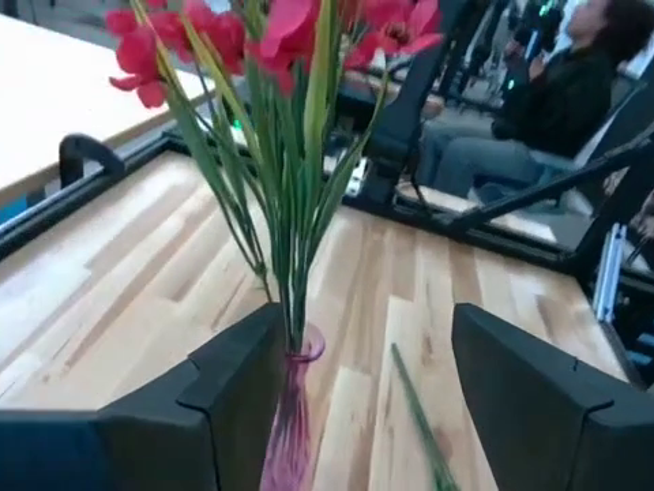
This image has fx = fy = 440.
please estimate depth for pixel (x=413, y=152)
Use cm.
Answer:
67.4
Which object, pixel (x=71, y=281) or pixel (x=78, y=161), has more distance to the camera?
Answer:
pixel (x=78, y=161)
Along the optical axis, what's the offset from pixel (x=161, y=386) to pixel (x=559, y=135) (cm)?
Answer:
186.9
What depth would a depth sensor at the camera report for pixel (x=398, y=303) (cm)?
Answer:
56.1
In this photo, does pixel (x=241, y=469) lie less than 4 centimetres from the point the shot was taken from? Answer yes or no.
Answer:
No.
